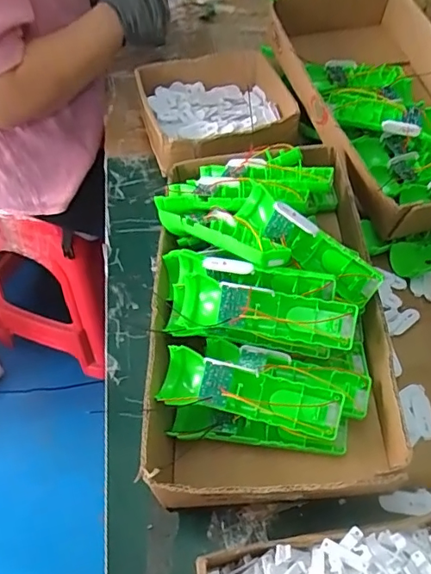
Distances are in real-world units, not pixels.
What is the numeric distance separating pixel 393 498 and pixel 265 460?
126 mm

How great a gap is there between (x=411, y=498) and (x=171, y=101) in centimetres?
63.0

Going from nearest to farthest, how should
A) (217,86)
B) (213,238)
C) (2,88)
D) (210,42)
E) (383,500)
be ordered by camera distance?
1. (383,500)
2. (213,238)
3. (2,88)
4. (217,86)
5. (210,42)

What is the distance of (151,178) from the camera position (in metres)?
0.758

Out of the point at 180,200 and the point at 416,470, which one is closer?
the point at 416,470

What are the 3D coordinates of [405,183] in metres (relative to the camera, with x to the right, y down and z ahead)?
(0.243, -0.131, 0.629)

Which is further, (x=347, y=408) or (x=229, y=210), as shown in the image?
(x=229, y=210)

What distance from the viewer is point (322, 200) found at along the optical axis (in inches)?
25.42

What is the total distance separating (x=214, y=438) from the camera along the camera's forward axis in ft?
1.492

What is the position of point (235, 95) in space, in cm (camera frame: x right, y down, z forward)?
(3.6, -30.6, 83.7)

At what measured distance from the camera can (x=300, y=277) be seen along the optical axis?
47.2cm

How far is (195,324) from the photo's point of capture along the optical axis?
1.548ft

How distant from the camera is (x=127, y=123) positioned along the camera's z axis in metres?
0.824

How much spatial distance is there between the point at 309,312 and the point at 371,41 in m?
0.545

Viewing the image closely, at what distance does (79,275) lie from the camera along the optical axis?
112.7 centimetres

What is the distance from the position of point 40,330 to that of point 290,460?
3.261 ft

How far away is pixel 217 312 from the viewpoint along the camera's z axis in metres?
0.466

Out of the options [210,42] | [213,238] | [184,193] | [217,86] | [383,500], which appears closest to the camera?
[383,500]

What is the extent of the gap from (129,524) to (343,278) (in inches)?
11.90

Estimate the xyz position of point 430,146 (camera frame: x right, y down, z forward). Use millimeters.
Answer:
(292, -190, 671)

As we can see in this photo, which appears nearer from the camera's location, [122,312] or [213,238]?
[213,238]

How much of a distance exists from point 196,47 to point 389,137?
0.480m

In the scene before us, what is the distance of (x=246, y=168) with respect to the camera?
593mm
